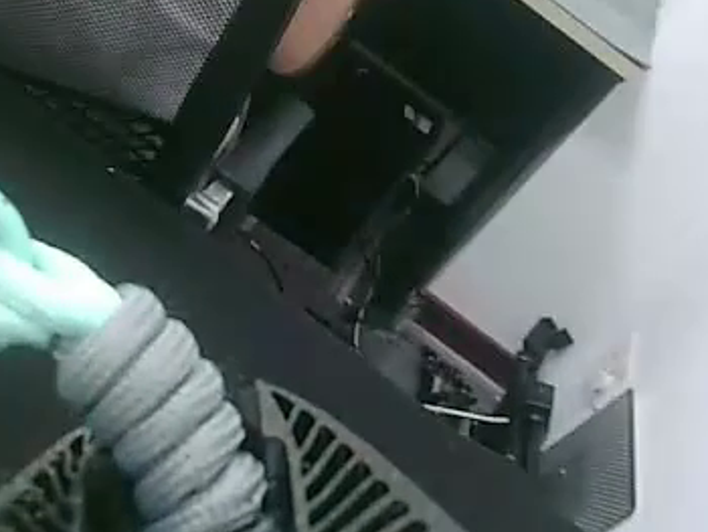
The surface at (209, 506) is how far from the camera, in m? 0.12m
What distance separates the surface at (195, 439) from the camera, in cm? 12cm
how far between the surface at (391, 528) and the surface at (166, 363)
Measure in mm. 37mm
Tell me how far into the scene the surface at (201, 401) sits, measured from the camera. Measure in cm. 12cm
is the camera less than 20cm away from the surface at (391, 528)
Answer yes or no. Yes
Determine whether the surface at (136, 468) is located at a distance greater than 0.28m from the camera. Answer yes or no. No
